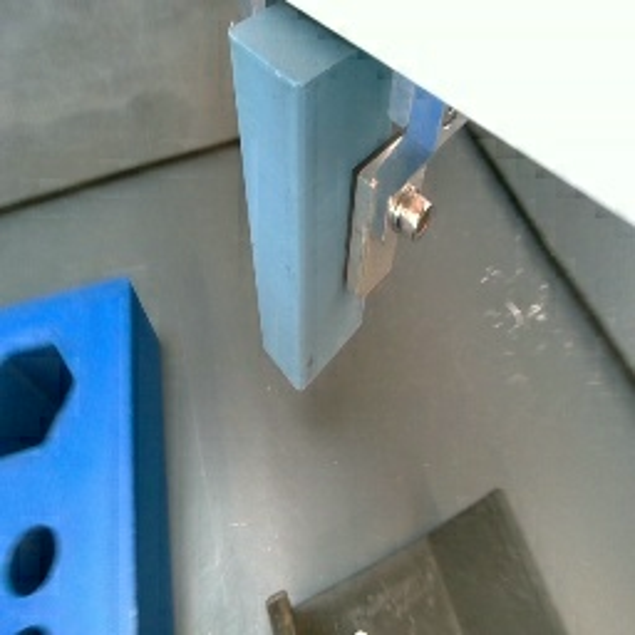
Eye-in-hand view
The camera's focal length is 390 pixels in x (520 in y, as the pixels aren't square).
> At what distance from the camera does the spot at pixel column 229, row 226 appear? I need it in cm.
28.1cm
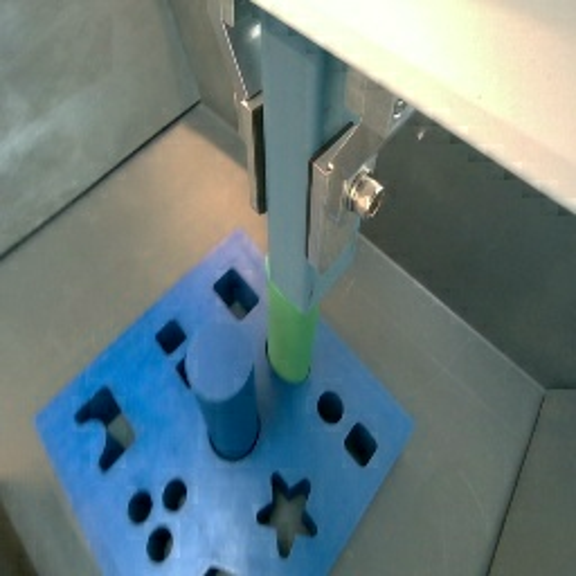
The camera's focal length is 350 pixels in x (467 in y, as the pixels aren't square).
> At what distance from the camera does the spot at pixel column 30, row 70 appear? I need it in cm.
42.6cm
